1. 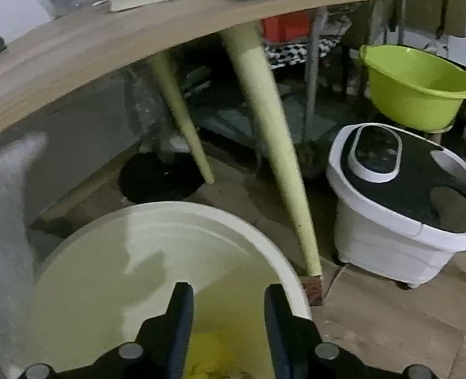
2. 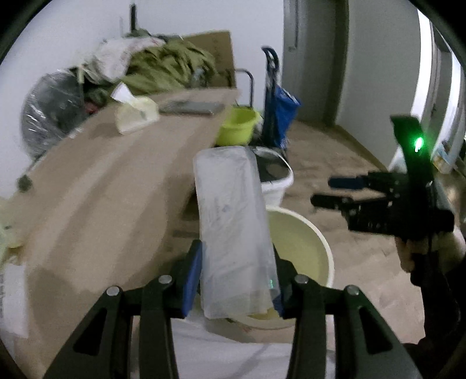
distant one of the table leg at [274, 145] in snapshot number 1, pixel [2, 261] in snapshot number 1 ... the table leg at [274, 145] in snapshot number 1
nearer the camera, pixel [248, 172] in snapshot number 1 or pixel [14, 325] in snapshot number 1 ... pixel [14, 325] in snapshot number 1
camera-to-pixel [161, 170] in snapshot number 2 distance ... 8.9 inches
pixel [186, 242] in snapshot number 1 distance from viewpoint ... 11.3 inches
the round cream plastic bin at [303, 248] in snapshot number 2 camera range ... 13.5 inches
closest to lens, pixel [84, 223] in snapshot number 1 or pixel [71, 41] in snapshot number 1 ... pixel [71, 41] in snapshot number 1
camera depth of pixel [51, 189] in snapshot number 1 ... 44.5 inches
